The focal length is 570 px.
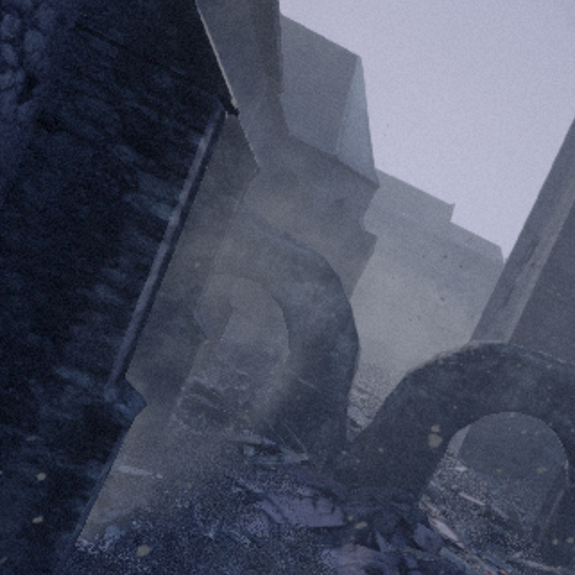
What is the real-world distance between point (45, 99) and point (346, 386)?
8.45m

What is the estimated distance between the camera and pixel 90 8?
483 centimetres

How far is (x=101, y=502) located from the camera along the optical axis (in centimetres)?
775

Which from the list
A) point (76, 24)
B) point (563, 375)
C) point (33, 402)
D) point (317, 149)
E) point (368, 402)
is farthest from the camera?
point (317, 149)

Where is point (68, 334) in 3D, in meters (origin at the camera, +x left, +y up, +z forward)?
(1.74, -0.40, 5.12)

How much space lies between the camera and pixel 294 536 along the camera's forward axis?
792 centimetres

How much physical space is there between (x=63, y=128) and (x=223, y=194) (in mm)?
4326

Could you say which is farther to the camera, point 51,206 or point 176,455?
point 176,455

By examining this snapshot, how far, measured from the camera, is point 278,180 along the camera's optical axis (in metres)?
22.6

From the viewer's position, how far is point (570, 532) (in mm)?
10448

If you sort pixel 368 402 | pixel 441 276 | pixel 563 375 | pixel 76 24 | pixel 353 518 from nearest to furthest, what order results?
1. pixel 76 24
2. pixel 353 518
3. pixel 563 375
4. pixel 368 402
5. pixel 441 276

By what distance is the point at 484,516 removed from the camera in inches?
458

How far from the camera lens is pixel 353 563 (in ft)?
26.3

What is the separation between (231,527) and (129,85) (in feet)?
18.8

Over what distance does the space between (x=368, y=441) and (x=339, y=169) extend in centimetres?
1376

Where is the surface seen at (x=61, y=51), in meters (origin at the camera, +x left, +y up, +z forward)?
(1.67, 1.81, 4.84)

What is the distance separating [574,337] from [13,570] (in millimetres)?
15677

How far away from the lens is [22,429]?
5.20m

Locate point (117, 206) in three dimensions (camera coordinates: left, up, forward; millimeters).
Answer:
(1322, 645, 4994)

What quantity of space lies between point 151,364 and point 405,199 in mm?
47350

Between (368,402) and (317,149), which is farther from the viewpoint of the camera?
(317,149)

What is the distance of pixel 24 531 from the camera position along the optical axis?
17.3ft

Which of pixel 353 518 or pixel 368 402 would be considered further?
pixel 368 402
